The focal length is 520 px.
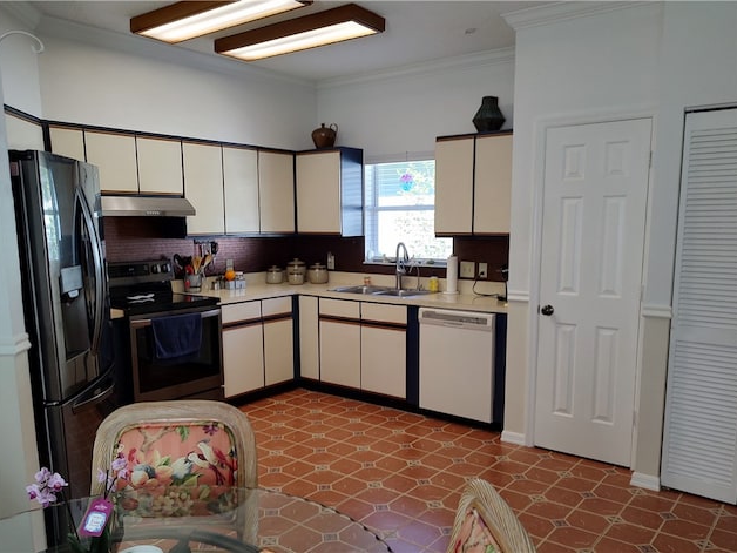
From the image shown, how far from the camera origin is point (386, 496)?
2.87 meters

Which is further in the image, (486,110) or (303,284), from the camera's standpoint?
(303,284)

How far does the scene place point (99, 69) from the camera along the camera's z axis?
3625 mm

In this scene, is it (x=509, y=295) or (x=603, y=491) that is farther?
(x=509, y=295)

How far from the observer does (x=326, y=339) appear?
14.8ft

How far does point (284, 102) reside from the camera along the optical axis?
4953 millimetres

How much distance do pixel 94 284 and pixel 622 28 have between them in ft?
10.8

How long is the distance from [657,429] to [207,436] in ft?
8.18

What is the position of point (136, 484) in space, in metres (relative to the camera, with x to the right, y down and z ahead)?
(-0.75, 0.67, 1.68)

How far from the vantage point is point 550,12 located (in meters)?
3.15

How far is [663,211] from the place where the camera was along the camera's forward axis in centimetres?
281

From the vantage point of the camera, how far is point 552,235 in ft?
11.0

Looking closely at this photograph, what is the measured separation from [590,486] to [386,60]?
11.4 ft

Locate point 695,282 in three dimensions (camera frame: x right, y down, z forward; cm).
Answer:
(175, 3, 278)

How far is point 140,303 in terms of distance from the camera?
3.60 metres

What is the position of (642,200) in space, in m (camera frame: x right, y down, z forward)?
(1.61, -0.45, 3.04)

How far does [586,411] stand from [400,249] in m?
2.16

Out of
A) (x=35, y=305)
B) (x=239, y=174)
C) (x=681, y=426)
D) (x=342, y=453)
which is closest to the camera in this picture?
(x=35, y=305)

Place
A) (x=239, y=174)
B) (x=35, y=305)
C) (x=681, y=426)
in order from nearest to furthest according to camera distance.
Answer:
1. (x=35, y=305)
2. (x=681, y=426)
3. (x=239, y=174)

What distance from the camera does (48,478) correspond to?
3.70 feet

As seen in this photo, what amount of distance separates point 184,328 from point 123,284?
68 centimetres

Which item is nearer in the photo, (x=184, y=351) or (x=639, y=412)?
(x=639, y=412)

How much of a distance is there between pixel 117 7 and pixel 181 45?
0.79 meters
